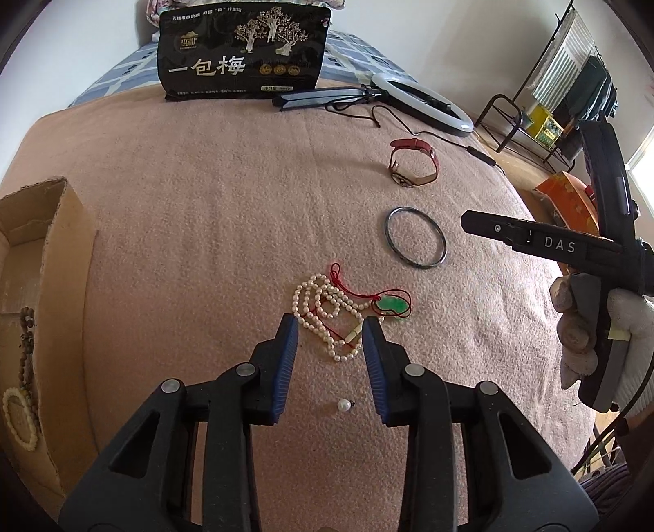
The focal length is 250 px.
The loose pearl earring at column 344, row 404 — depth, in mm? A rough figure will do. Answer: 140 millimeters.
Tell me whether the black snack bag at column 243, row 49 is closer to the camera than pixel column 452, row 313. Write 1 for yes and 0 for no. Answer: 0
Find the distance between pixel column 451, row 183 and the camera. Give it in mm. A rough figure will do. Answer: 309 millimeters.
